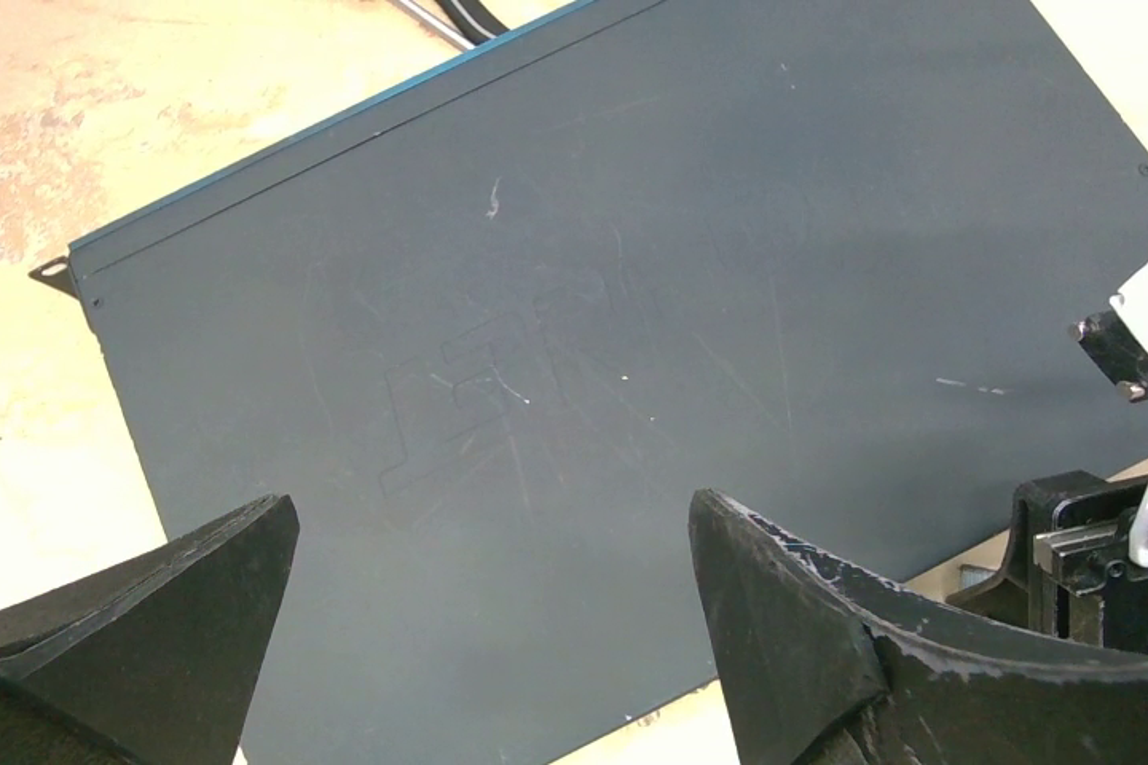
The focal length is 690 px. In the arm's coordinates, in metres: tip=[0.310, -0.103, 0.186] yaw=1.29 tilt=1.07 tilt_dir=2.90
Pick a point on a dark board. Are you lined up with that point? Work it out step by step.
Dark board: pixel (703, 247)
Going straight down, the gripper lands at: (531, 529)
Gap right in the picture ≈ 0.073 m
Gap up in the picture ≈ 0.117 m
Picture right, in the arm's axes = (cos(yaw), sin(yaw)) = (cos(1.29), sin(1.29)) = (0.277, 0.961)
Picture up, in the arm's axes = (-sin(yaw), cos(yaw)) = (-0.961, 0.277)
Move = gap right × picture right + gap up × picture up = 0.073 × (0.277, 0.961) + 0.117 × (-0.961, 0.277) = (-0.092, 0.103) m
Target = tip + move = (0.310, -0.103) + (-0.092, 0.103) = (0.218, 0.000) m
Length of the move = √((-0.092)² + 0.103²) = 0.138 m
Lined up (within 0.02 m)? 0.138 ≥ 0.02, so no
